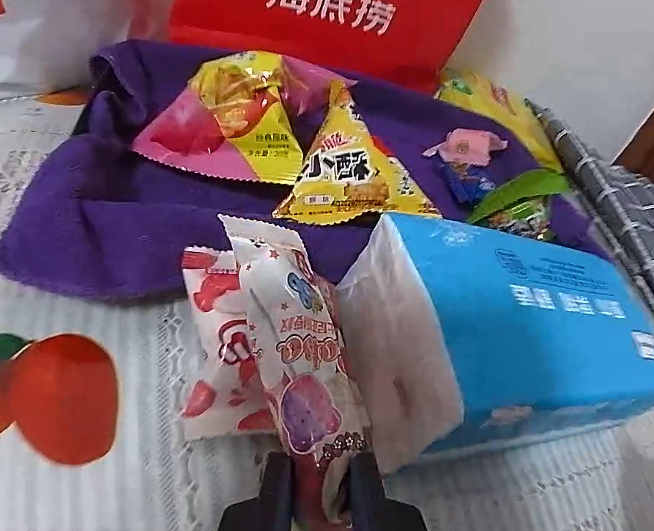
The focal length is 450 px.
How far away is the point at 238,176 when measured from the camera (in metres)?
0.22

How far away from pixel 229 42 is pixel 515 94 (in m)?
0.38

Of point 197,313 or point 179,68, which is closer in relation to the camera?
point 197,313

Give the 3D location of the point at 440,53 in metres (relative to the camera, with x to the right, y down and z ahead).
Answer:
(0.094, -0.182, 0.343)

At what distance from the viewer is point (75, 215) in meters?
0.14

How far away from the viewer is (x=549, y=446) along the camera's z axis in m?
0.19

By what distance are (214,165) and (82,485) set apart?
160 millimetres

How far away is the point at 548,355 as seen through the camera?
141 mm

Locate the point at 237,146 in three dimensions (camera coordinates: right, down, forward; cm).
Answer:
(-4.4, -6.1, 22.0)

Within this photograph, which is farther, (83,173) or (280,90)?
(280,90)

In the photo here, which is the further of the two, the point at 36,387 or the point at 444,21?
the point at 444,21

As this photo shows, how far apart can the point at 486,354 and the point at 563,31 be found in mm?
520

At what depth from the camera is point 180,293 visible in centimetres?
18.1

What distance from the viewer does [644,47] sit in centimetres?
46.7

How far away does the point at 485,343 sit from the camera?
13.4 centimetres

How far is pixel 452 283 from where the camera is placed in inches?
5.82

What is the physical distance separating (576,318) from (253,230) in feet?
0.42
